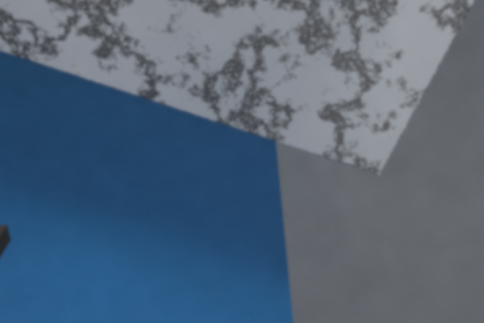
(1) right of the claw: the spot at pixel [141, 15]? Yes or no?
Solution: No.
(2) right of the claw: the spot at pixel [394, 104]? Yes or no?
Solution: Yes.
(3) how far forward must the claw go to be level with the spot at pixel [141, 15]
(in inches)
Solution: The spot at pixel [141, 15] is 12.9 in ahead.
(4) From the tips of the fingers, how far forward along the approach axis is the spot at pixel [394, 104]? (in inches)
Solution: I'd say 12.7 in.
